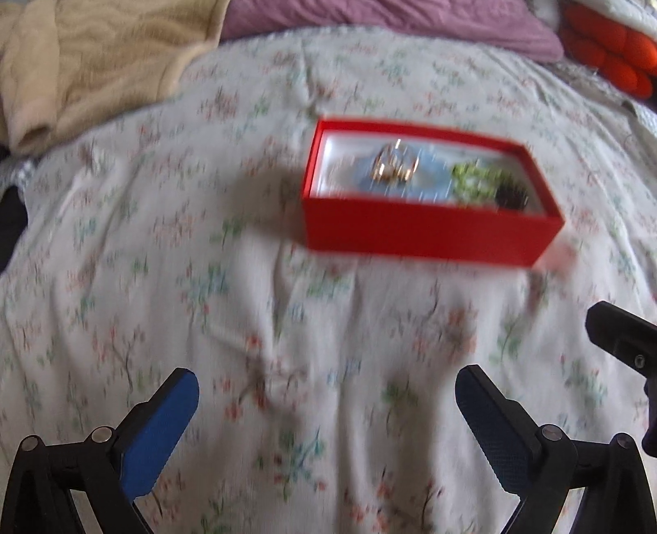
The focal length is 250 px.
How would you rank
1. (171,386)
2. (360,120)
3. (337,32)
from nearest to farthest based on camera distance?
(171,386)
(360,120)
(337,32)

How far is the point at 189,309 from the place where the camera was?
19.1 cm

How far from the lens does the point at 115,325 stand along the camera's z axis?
0.190 m

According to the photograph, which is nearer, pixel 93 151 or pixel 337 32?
pixel 93 151

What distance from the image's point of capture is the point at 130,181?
0.961 feet

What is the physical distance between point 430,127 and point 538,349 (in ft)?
0.614

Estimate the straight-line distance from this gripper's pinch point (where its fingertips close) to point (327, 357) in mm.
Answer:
47

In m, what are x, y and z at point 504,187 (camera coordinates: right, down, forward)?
(0.124, -0.063, 0.181)

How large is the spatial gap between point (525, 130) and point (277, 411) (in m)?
0.410

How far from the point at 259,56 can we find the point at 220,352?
16.46 inches

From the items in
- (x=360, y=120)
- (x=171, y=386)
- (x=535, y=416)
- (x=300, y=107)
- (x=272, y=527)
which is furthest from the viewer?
(x=300, y=107)

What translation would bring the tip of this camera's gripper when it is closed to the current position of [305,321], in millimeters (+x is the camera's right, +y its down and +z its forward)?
(-15, -7, 55)

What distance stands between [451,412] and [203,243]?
8.22 inches

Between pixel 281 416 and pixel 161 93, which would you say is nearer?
pixel 281 416

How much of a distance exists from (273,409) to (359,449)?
54 mm

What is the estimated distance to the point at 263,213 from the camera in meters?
0.232

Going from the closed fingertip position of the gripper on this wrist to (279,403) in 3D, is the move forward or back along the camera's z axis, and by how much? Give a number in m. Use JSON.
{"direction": "forward", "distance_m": 0.029}

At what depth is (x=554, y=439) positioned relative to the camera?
5.5 centimetres

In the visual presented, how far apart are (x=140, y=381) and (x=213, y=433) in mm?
65

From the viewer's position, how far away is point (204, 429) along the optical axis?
0.150m

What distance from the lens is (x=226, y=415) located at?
155 mm

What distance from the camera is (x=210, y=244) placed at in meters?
0.217

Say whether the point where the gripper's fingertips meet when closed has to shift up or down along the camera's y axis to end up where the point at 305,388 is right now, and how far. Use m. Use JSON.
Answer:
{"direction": "down", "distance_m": 0.030}

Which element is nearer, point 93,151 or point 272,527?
point 272,527

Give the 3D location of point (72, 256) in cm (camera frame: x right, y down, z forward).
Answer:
(-28.7, -2.1, 24.6)

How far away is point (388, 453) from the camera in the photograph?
14.5 cm

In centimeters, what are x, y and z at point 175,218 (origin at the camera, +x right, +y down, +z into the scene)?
(-13.5, -5.0, 23.7)
